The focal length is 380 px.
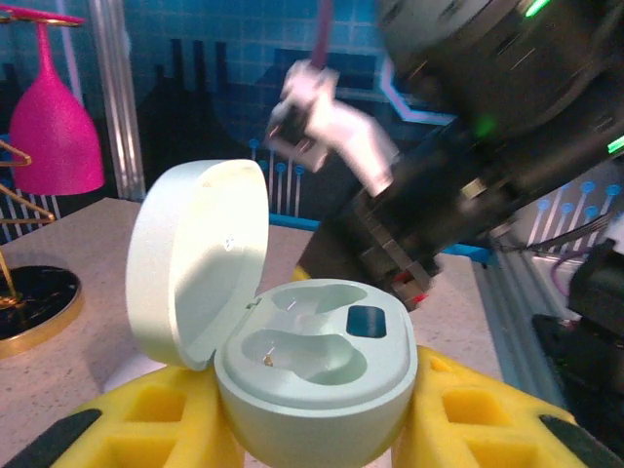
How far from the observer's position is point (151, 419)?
0.223 feet

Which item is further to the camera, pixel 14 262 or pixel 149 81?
pixel 149 81

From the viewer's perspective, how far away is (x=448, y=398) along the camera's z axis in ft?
0.224

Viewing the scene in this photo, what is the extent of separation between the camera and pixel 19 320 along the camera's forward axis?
393 mm

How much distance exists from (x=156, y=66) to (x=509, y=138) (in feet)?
2.324

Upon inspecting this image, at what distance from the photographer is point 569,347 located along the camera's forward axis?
38.7 cm

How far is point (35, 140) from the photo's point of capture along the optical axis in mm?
363

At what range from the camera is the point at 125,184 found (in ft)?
2.568

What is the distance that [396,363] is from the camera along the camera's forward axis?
0.223 feet

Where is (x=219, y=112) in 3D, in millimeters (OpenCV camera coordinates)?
(-172, -226, 708)

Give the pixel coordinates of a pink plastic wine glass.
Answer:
(55, 122)

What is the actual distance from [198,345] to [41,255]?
0.603 meters

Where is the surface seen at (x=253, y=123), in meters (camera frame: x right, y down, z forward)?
(-0.109, -0.203, 0.700)

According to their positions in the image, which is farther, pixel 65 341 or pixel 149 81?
pixel 149 81

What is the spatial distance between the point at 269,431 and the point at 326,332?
0.84 inches

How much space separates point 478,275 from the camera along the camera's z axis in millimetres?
603

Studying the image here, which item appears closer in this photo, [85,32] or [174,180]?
[174,180]

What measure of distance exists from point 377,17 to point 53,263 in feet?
1.864
